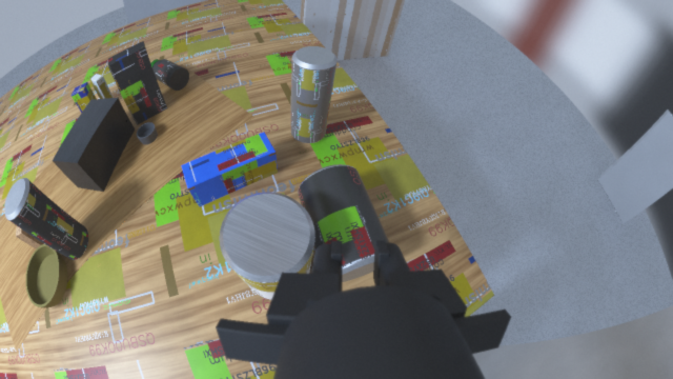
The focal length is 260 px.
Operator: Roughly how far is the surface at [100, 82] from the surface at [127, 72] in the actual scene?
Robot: 13.1 centimetres
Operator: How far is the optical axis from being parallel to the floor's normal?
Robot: 32 deg
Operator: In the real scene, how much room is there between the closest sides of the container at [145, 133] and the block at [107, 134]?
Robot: 2.5 centimetres
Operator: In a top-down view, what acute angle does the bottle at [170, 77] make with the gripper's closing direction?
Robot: 32 deg
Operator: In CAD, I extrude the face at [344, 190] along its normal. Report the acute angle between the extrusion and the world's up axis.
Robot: 3 deg
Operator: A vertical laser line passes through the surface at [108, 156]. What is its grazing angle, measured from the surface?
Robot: 0 deg
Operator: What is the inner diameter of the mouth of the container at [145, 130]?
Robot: 3.0 centimetres
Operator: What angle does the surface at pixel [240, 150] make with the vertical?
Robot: 90 deg
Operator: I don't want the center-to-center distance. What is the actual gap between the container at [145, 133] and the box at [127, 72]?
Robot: 3.1 centimetres
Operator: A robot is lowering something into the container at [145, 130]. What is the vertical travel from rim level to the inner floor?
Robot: 1.3 centimetres
